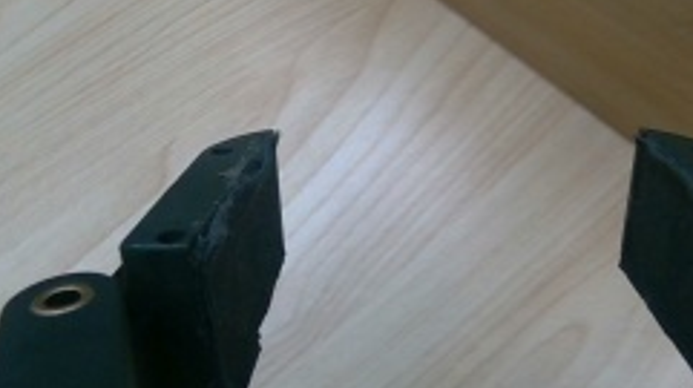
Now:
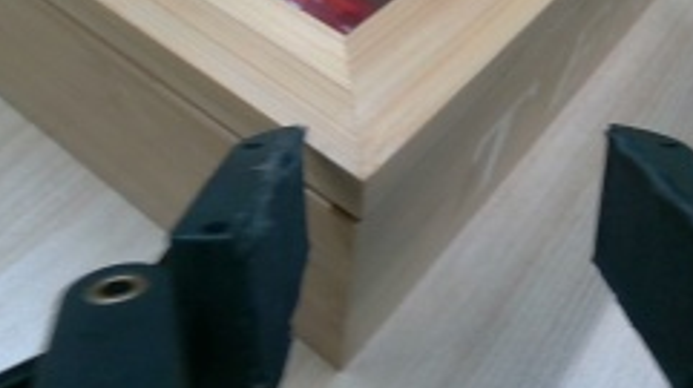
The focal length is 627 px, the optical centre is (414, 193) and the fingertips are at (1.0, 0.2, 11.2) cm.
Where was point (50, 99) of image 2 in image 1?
[564, 20]
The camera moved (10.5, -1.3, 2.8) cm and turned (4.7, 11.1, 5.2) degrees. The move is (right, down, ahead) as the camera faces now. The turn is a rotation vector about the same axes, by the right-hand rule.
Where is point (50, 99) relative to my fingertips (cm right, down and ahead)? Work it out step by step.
Same point in image 1: (564, 20)
Lens distortion: small
Without the rotation = (564, 20) rotated by (-4.7, -11.1, -5.2) degrees = (425, 71)
Parallax in x = 425 - 50 = 375 px
Pixels from centre = 425 - 414 = 11 px
Depth = (focal length · move right - pixels from centre · move ahead) / parallax = (627 · 10.5 - 11 · 2.8) / 375 = (6583.5 - 30.8) / 375 = 6552.7 / 375 = 17.5 cm
Right of the camera ≈ -10.3 cm
Down from the camera ≈ -2.7 cm
Offset = (right, down, depth) - fingertips = (-10.3, -2.7, 17.5) - (1.0, 0.2, 11.2) = (-11.3, -2.9, 6.3) cm
Between the fingers? no
